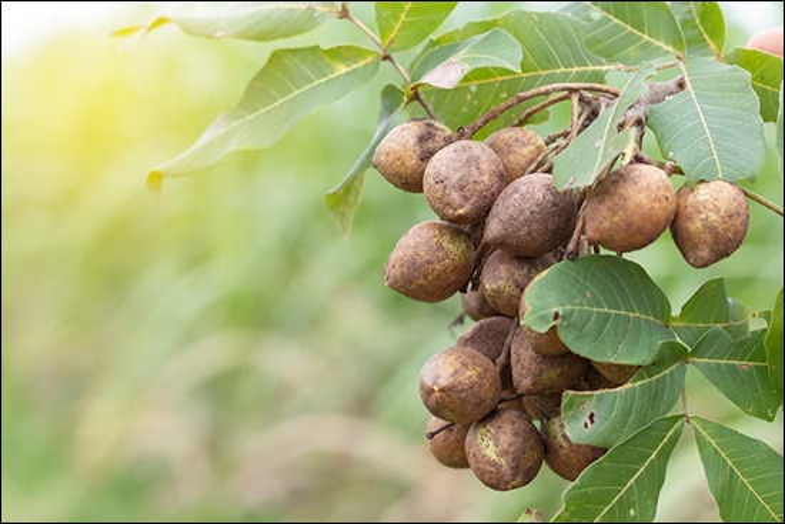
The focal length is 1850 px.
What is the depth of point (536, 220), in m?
0.492
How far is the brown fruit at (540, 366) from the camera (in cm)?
49.9
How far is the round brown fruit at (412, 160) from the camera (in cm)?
52.1
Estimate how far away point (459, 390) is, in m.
0.506
